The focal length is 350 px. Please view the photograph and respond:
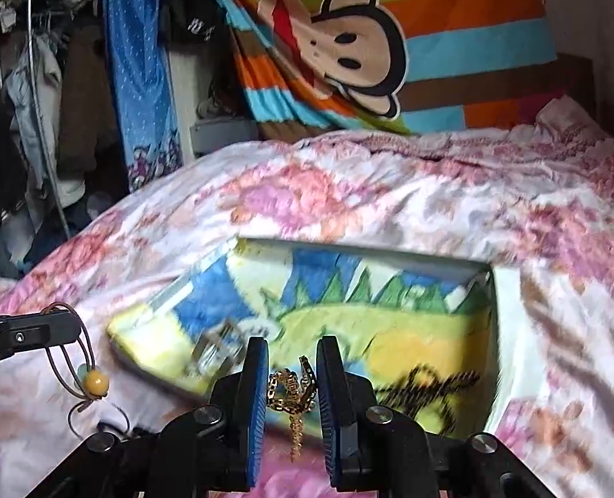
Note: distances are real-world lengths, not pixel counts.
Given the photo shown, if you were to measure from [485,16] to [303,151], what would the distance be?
1160 millimetres

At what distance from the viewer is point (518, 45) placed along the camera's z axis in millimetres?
1153

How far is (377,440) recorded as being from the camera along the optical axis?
0.072m

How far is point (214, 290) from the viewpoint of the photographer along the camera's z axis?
0.433m

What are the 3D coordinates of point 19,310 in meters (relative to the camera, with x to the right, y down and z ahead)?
(-0.398, 0.085, 0.362)

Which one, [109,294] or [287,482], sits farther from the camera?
[109,294]

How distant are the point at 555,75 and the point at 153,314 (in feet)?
5.641

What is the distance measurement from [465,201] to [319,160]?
0.374 m

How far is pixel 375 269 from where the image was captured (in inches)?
16.31

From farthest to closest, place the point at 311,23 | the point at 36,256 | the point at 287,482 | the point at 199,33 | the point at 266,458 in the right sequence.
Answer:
the point at 311,23 > the point at 199,33 > the point at 36,256 > the point at 266,458 > the point at 287,482

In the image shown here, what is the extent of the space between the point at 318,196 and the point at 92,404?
22.42 inches

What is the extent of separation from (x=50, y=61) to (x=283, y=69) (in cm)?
94.9

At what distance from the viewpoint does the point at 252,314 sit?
386 millimetres

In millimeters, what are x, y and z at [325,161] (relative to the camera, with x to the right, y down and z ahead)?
(47, -222, 875)

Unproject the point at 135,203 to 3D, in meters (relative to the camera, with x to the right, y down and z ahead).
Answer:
(-0.369, -0.102, 0.692)

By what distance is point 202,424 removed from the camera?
0.233 ft

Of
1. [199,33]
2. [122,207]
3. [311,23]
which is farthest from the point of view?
[311,23]

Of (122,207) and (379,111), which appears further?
(379,111)

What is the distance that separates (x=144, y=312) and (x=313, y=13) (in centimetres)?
153.4

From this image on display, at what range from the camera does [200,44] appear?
4.564 feet

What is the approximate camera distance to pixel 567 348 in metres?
0.265

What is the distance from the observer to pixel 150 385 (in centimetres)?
30.1

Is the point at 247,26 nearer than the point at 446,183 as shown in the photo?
No
